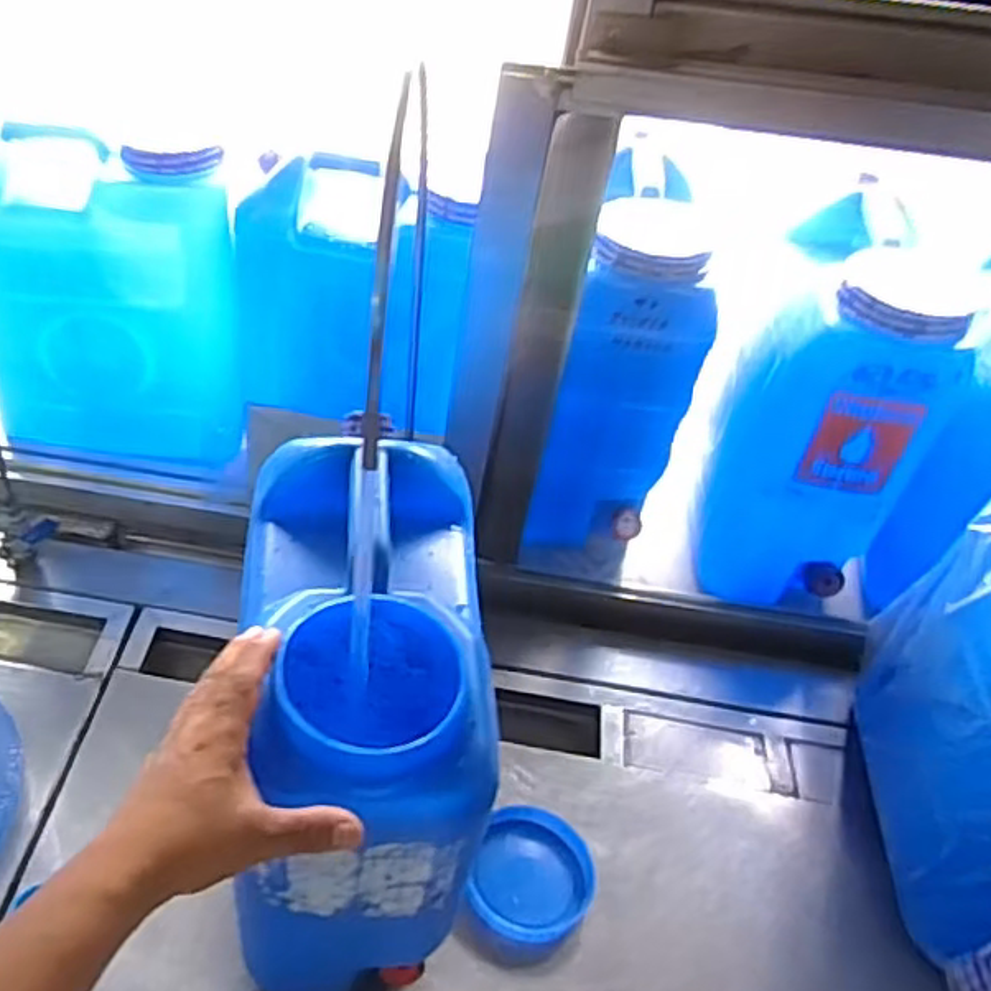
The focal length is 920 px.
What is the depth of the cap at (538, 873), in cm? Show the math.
Opposite edges: (528, 806), (528, 961)
Actual size ≈ 14.1 cm
Size in pixels = 961 - 806 = 155 px
Distance from the camera = focal length · actual size / size in pixels = 920 · 14.1 / 155 = 83.7 cm
